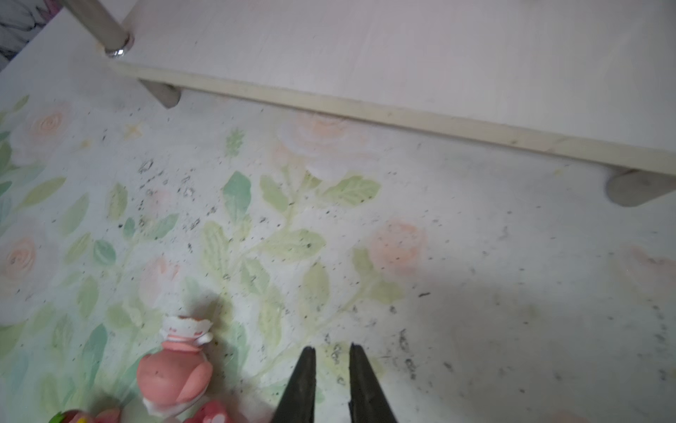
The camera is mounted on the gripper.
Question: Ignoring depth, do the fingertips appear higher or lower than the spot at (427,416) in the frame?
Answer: Higher.

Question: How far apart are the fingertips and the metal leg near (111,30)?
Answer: Around 12.6 inches.

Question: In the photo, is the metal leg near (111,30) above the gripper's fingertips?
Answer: Yes.

